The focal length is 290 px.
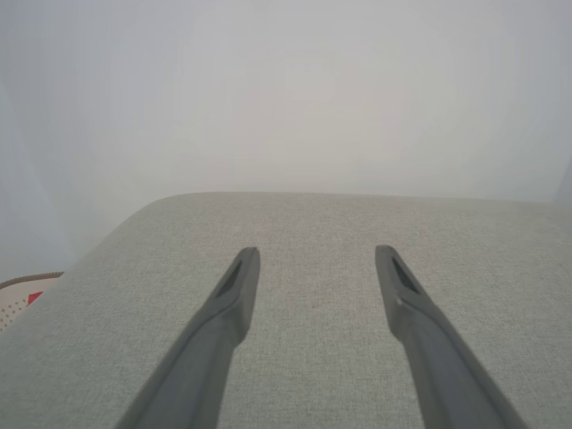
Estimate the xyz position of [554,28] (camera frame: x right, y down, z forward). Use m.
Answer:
(0.568, -0.401, 0.544)

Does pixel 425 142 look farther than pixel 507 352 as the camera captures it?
Yes

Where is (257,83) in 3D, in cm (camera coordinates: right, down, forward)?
(-6.2, -29.2, 67.6)

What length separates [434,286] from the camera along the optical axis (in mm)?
292

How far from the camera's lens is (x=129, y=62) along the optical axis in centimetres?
68.7

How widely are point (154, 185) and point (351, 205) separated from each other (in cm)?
57.3

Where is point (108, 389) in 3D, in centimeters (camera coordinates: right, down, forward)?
(-13.9, 13.8, 23.6)

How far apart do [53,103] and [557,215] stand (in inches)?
42.41

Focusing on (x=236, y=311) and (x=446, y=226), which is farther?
(x=446, y=226)

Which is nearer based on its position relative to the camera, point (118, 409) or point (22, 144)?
point (118, 409)

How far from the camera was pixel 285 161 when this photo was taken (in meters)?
0.751

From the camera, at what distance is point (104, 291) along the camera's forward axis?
34.1 cm

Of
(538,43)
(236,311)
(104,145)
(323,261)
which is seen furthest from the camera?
(104,145)

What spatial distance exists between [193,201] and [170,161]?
299mm

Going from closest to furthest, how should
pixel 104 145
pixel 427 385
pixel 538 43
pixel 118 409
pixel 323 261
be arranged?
pixel 427 385, pixel 118 409, pixel 323 261, pixel 538 43, pixel 104 145

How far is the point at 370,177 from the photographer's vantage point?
74.5cm

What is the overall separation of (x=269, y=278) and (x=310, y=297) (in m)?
0.053

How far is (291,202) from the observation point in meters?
0.500

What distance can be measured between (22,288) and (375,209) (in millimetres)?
838

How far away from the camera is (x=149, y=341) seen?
271mm

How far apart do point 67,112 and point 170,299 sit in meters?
0.683

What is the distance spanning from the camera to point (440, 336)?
0.206 feet

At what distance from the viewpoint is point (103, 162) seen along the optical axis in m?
0.813
